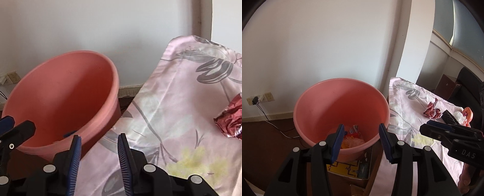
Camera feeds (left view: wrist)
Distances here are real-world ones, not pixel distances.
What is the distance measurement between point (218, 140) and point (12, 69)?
3.211 feet

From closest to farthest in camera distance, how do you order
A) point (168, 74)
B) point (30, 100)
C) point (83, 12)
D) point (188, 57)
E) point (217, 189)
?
point (217, 189) < point (168, 74) < point (188, 57) < point (30, 100) < point (83, 12)

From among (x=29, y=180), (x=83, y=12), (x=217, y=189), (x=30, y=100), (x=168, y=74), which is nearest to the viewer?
(x=29, y=180)

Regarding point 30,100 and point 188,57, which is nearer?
point 188,57

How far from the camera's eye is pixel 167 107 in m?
0.215

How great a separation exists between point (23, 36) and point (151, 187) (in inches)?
31.20

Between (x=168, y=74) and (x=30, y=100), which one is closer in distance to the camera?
(x=168, y=74)

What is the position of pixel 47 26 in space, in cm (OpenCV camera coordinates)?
(-31.2, -31.5, 58.2)

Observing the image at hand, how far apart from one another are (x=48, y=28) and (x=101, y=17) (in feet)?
0.799

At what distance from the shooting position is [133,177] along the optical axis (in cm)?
7.6

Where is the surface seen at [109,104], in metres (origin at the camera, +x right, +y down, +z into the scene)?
(-0.015, 0.008, 0.198)

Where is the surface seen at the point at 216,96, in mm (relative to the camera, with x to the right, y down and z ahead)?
(150, -2, 213)

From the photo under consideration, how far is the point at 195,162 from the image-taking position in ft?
0.526

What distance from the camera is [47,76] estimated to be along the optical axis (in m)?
0.328

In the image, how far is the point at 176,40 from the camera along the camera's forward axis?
304 mm

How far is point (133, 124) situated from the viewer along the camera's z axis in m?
0.201

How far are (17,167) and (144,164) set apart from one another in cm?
101.2

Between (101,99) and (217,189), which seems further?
(101,99)

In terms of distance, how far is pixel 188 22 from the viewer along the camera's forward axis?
559 millimetres

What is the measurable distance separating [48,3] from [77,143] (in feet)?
2.056

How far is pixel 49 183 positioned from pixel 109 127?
5.98 inches

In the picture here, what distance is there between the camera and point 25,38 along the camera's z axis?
617 millimetres

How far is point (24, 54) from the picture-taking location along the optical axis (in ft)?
2.252
